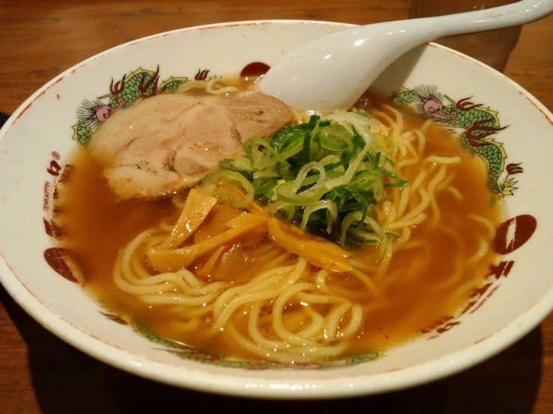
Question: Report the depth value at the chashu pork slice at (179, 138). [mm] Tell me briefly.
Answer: About 255 mm from the camera.

